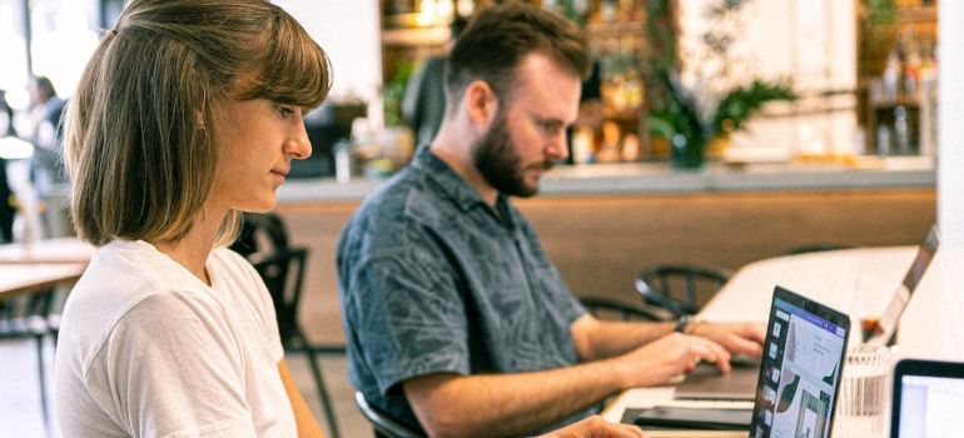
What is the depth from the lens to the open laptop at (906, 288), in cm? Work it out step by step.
Edge pixels: (935, 223), (874, 346)
Real span across the view: about 23.5 cm
Span in pixels = sqrt((935 - 874)^2 + (346 - 223)^2) = 137 px
Focal length: about 1180 px
Depth = focal length * real span / span in pixels = 1180 * 23.5 / 137 = 202.4 cm
